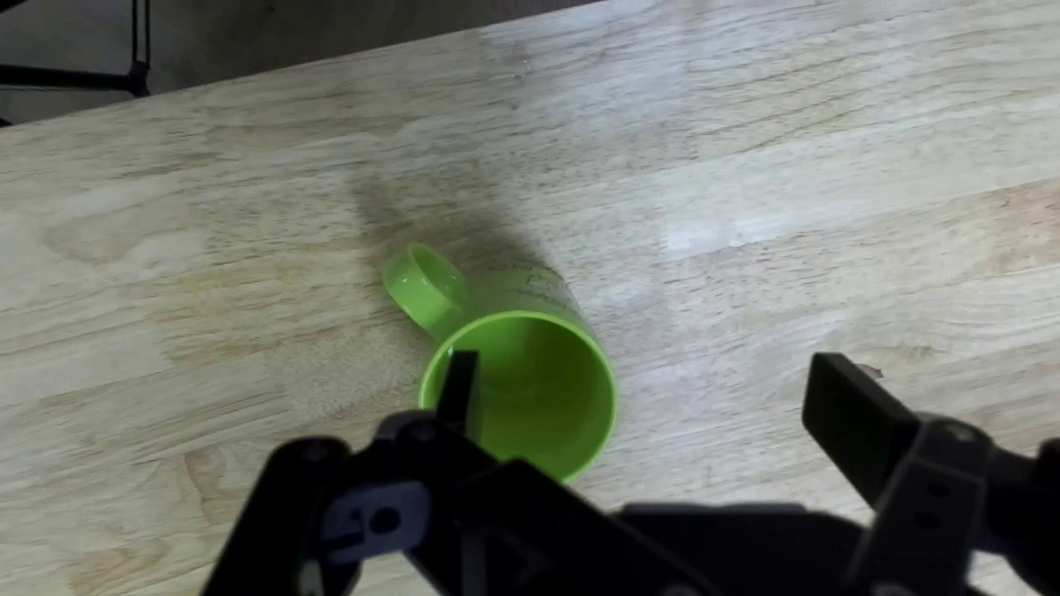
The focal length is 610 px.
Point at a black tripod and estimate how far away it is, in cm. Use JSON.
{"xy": [31, 77], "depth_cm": 65.0}
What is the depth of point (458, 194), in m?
0.32
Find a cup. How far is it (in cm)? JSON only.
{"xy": [502, 315], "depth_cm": 24.4}
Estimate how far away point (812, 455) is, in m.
0.39
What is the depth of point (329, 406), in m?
0.35
